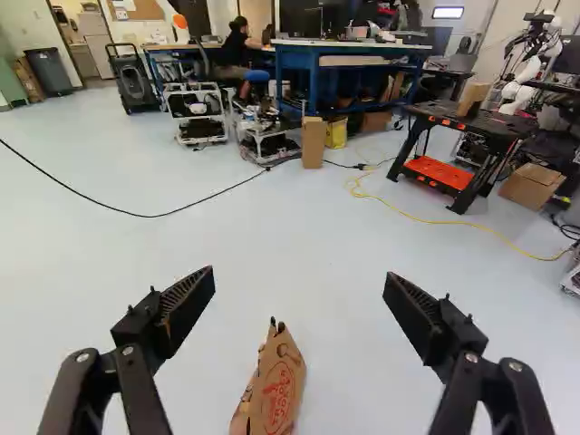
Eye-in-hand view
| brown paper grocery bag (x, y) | 278,390 |
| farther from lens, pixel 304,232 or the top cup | not in frame |
